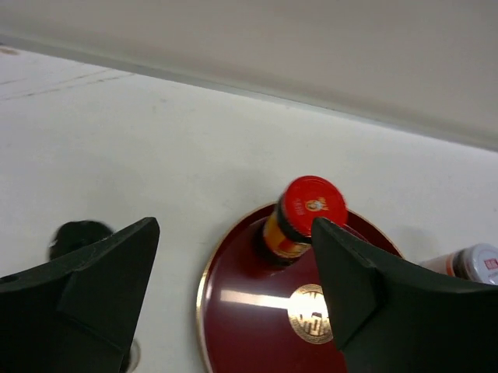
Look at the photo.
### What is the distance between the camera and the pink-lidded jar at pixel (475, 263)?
In camera coordinates, the pink-lidded jar at pixel (475, 263) has a depth of 36.0 cm.

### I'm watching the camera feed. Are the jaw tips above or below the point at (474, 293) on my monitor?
The jaw tips appear above the point at (474, 293) in the frame.

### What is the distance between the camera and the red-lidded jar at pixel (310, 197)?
In camera coordinates, the red-lidded jar at pixel (310, 197) has a depth of 29.8 cm.

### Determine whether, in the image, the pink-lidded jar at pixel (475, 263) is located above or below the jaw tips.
In the image, the pink-lidded jar at pixel (475, 263) is below the jaw tips.

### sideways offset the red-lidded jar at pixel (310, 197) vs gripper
In the left-right direction, the red-lidded jar at pixel (310, 197) is displaced from the claw by 7.0 cm to the right.

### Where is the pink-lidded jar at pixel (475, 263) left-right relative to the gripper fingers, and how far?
The left/right displacement of the pink-lidded jar at pixel (475, 263) relative to the tool tip is 28.3 cm to the right.

